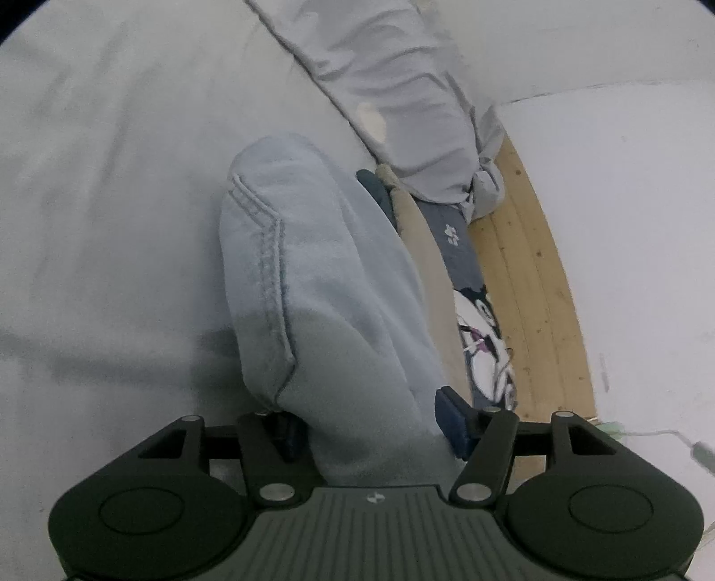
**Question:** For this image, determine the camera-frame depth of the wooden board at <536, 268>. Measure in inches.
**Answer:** 37.9 in

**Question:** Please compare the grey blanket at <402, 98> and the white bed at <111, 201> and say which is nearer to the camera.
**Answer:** the white bed

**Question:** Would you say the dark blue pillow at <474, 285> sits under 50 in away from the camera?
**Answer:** yep

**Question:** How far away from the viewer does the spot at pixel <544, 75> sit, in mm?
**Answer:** 1010 mm

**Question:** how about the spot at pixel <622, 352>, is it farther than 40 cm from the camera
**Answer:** yep

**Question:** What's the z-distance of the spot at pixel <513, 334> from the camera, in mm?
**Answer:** 949 mm

